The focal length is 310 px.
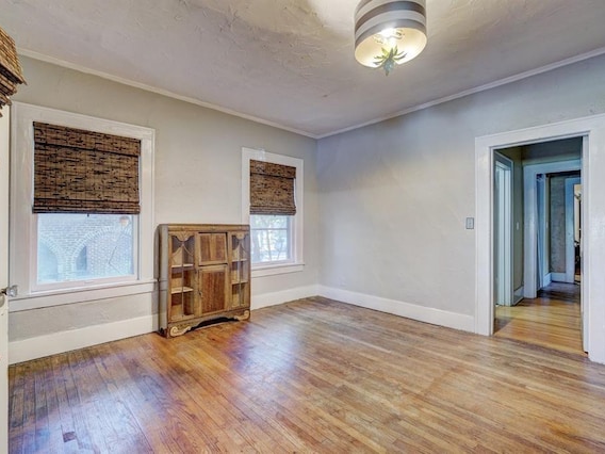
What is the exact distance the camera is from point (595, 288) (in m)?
2.74

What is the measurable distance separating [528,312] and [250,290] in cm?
369

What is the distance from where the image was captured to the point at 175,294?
3.28 metres

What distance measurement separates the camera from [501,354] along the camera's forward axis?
288cm

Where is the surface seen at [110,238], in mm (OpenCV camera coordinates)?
(-1963, 114, 3018)

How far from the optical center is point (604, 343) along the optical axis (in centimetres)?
269

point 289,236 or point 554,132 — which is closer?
point 554,132

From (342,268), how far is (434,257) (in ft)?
4.58

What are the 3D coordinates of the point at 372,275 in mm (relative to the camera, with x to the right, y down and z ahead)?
(962, 677, 4329)

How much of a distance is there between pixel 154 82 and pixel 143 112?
0.34 m

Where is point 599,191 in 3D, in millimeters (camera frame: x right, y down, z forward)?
(2495, -301, 2716)

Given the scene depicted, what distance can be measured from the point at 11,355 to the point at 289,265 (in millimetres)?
3157

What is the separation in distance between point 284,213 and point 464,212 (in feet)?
7.68

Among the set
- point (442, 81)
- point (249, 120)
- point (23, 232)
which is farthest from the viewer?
point (249, 120)

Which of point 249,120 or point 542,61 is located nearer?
point 542,61

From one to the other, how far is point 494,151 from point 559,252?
4672 mm

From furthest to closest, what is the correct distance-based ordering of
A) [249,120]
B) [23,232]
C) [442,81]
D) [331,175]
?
[331,175] → [249,120] → [442,81] → [23,232]

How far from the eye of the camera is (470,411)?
199cm

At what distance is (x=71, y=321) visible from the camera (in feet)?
9.06

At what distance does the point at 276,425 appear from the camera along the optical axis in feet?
5.94

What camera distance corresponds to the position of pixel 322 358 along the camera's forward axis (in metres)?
2.73

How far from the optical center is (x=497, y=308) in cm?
445

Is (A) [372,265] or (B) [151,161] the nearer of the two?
(B) [151,161]
